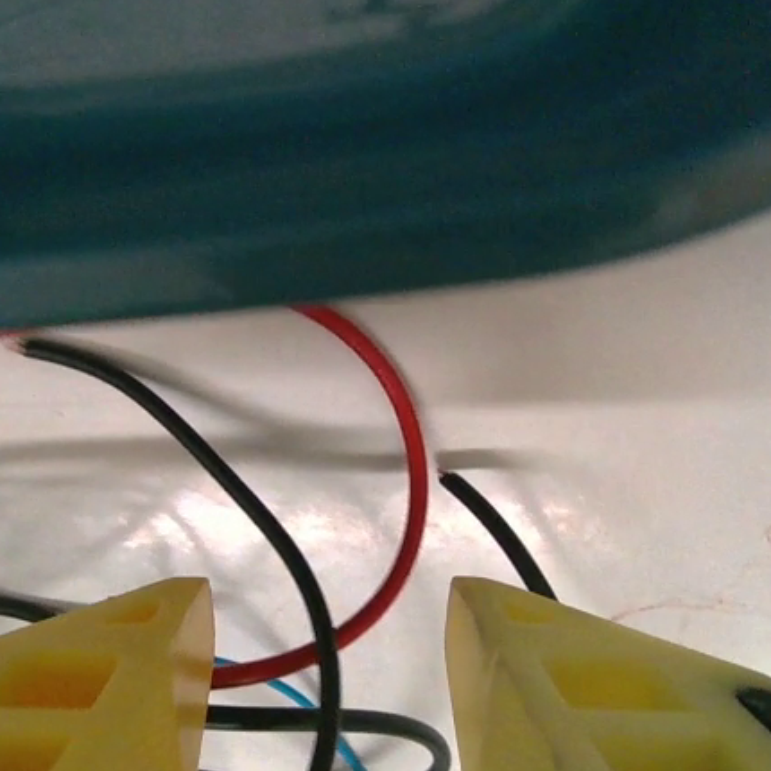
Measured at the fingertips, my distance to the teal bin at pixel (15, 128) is 88 mm.
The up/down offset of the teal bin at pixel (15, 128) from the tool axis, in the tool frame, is 56 mm up.
